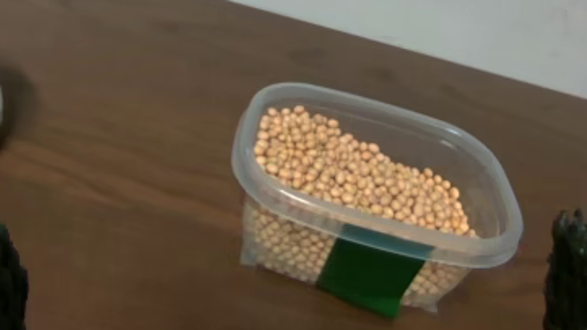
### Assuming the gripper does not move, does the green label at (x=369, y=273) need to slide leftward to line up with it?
Yes

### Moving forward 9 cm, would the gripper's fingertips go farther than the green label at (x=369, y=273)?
No

